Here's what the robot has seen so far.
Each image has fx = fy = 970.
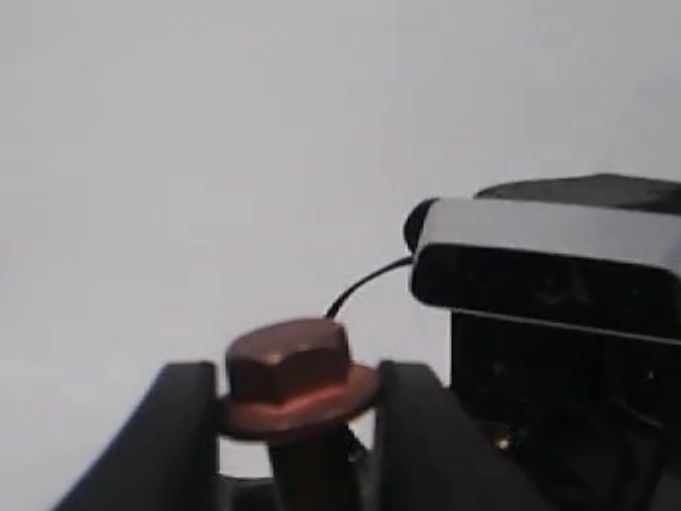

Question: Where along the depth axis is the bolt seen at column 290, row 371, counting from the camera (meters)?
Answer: Looks like 0.111 m.

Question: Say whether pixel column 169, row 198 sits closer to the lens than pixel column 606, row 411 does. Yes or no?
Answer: No

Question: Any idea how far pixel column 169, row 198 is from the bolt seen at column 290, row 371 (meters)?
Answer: Somewhere around 0.723 m.

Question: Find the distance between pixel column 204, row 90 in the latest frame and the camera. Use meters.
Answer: Approximately 0.789 m.

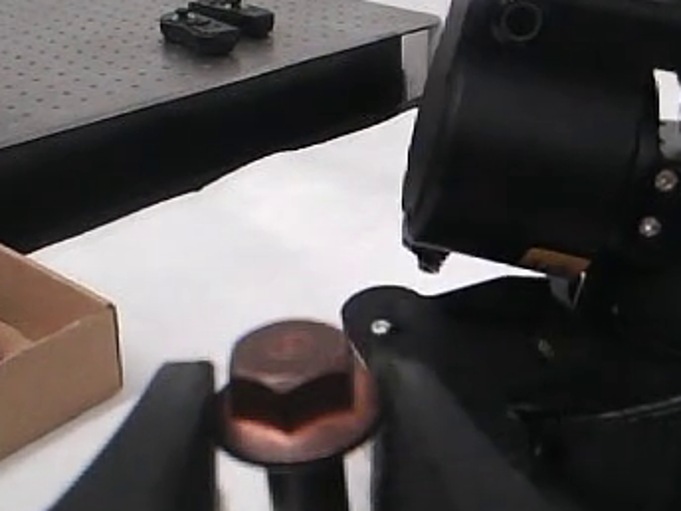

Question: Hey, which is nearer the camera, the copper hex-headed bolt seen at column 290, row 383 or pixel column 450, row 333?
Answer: I'd say the copper hex-headed bolt seen at column 290, row 383.

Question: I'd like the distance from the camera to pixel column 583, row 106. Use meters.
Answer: Roughly 0.233 m from the viewpoint.

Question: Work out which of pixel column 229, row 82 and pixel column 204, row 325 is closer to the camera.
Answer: Pixel column 204, row 325, it seems.

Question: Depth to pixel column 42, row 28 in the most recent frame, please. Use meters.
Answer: That's 0.932 m.

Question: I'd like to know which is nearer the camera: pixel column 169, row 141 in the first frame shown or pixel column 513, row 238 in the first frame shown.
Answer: The closer one is pixel column 513, row 238 in the first frame shown.

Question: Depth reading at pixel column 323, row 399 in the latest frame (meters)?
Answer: Roughly 0.107 m from the viewpoint.

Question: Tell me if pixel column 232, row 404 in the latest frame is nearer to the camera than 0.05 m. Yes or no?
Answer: No

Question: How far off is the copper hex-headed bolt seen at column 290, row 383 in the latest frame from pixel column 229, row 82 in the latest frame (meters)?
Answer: Close to 0.708 m.

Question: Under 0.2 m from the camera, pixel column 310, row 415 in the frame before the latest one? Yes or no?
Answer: Yes

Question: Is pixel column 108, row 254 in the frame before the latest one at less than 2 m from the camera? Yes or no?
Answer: Yes

